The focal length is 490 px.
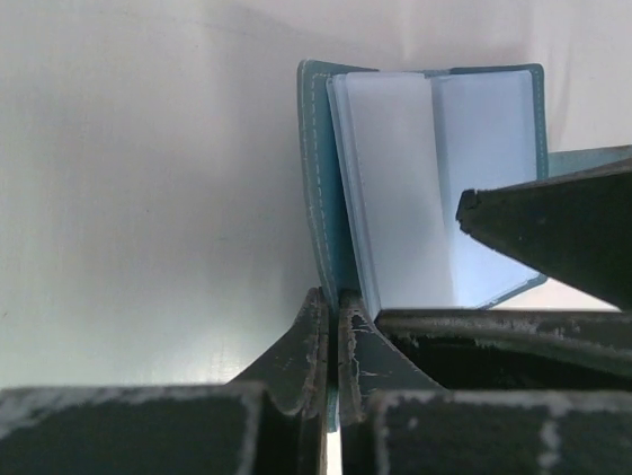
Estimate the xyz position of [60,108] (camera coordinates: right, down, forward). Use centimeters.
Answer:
(-6.3, -3.2, 12.3)

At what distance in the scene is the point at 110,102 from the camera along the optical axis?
12.9cm

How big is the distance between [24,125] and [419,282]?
11.7cm

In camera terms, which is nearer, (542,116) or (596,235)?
(596,235)

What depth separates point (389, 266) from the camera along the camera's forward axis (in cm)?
14.4

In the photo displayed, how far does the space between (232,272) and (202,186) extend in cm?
2.8

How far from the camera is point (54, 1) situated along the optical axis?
12.1cm

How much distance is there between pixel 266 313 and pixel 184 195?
0.150 feet

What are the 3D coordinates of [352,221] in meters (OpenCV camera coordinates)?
(0.010, -0.004, 0.133)

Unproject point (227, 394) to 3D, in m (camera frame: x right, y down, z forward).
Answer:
(-0.006, 0.011, 0.035)

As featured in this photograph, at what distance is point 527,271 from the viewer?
0.721 ft

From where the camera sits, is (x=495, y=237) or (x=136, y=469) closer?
(x=136, y=469)

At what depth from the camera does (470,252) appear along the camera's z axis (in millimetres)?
190

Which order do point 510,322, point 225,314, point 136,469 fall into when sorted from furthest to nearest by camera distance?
point 225,314 > point 510,322 > point 136,469

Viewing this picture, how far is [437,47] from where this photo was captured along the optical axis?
0.19m

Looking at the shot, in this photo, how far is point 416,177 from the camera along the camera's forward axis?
153 mm

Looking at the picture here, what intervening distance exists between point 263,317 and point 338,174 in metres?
0.06

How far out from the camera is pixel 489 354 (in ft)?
0.31

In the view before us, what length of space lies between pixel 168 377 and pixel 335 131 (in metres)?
0.09

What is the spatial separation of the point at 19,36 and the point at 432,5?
0.14 metres

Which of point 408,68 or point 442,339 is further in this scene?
point 408,68

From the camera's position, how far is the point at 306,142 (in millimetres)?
128

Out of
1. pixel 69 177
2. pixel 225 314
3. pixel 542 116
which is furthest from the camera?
pixel 542 116
